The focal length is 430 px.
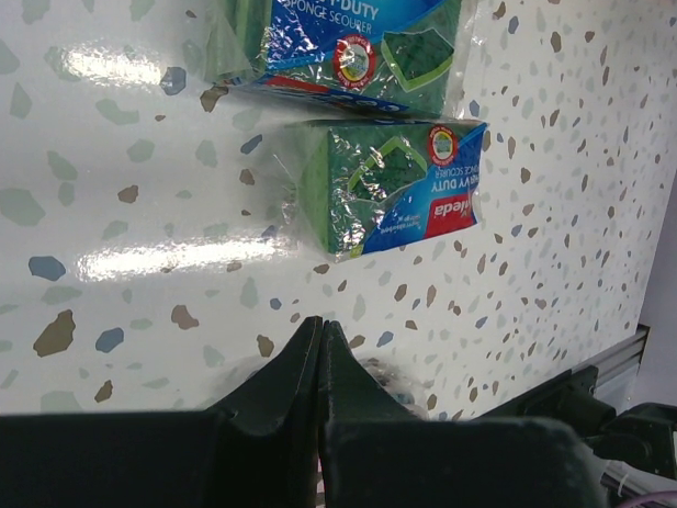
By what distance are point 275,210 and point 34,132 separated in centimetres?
13.0

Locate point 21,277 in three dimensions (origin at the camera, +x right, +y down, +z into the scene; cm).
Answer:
(-15.3, 1.1, 20.6)

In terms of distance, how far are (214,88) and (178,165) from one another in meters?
0.047

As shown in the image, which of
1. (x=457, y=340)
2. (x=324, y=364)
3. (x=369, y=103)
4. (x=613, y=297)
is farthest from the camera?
(x=613, y=297)

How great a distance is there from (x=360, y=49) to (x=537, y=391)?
0.515 m

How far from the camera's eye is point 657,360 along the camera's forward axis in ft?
2.441

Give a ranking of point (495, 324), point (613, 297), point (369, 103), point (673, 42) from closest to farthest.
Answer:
1. point (369, 103)
2. point (495, 324)
3. point (673, 42)
4. point (613, 297)

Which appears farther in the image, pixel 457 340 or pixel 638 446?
pixel 638 446

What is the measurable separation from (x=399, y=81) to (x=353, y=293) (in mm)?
162

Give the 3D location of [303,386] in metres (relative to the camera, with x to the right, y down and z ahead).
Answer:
(-0.007, 0.027, 0.087)

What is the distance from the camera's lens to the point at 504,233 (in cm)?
42.8

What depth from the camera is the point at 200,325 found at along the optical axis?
0.870ft

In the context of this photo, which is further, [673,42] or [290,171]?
[673,42]

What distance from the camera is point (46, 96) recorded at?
0.195 metres

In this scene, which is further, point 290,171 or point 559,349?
point 559,349

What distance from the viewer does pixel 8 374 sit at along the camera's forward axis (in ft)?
0.700

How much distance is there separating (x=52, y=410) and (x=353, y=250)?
18.3cm

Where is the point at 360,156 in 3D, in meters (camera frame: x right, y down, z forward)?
(0.012, -0.051, 0.224)

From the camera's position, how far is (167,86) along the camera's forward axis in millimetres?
222

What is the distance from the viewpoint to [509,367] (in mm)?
503

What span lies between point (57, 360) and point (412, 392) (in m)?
0.292

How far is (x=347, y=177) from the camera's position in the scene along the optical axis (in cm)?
22.4

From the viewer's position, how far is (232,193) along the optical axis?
0.256 metres
